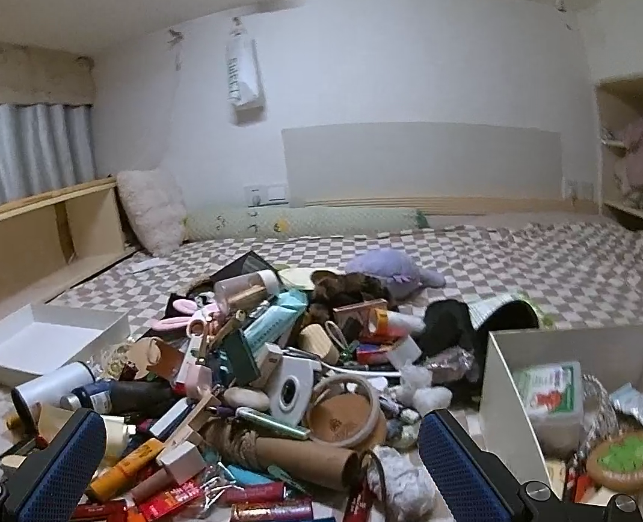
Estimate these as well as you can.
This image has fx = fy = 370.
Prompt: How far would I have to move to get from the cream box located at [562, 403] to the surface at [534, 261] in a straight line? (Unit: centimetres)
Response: 72.5 cm

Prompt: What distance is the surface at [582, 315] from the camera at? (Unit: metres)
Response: 0.609 m

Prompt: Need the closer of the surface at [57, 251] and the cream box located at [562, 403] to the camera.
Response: the cream box located at [562, 403]

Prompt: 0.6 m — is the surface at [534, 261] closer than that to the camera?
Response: no

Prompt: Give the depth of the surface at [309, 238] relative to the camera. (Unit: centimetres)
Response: 129.0 cm

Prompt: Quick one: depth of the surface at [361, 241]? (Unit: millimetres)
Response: 1202 mm

